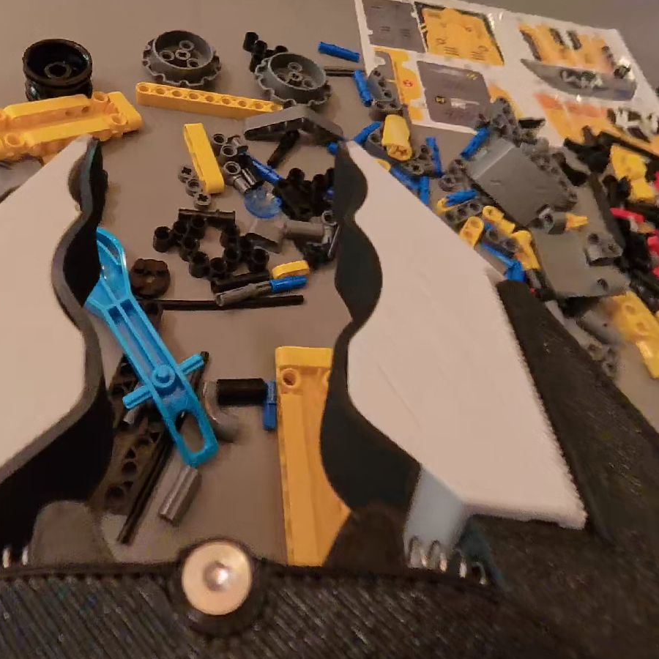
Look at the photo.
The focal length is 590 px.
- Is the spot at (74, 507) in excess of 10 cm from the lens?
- no
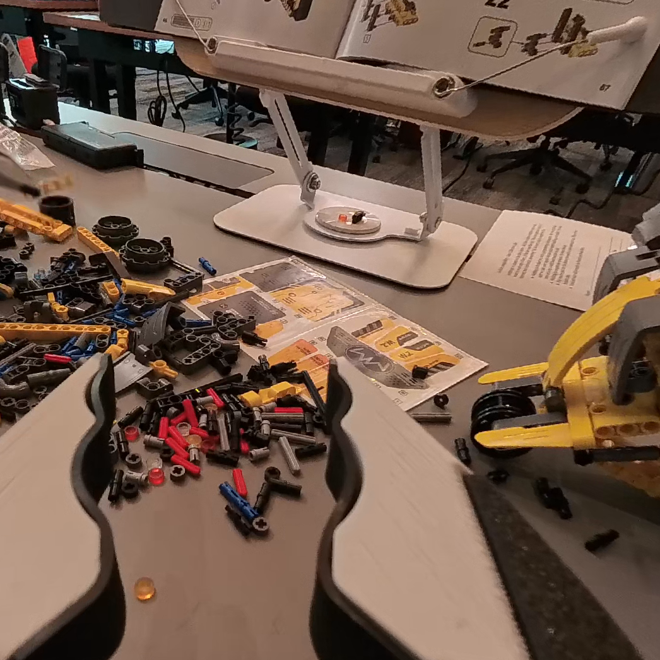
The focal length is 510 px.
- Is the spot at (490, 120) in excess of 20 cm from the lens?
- yes
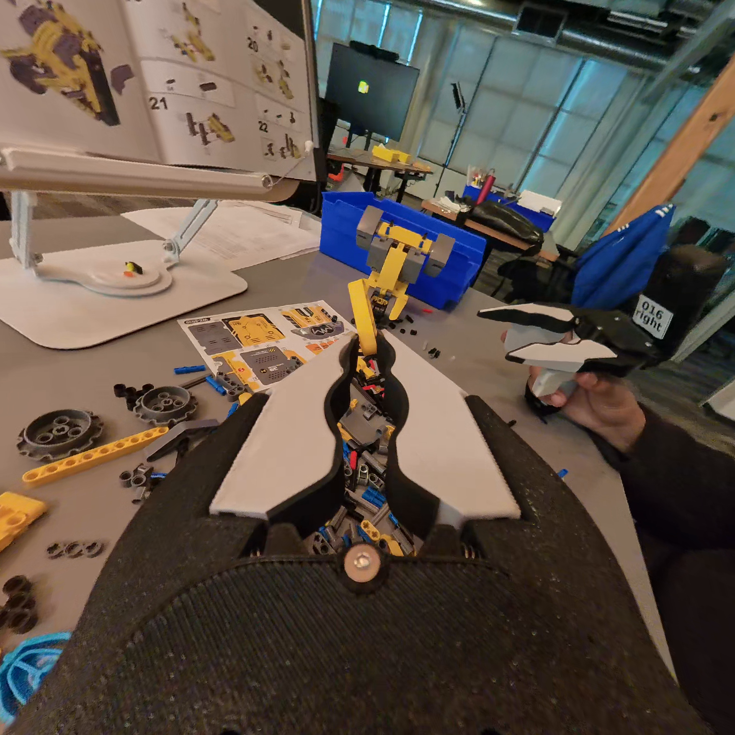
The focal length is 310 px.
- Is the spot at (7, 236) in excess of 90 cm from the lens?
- no
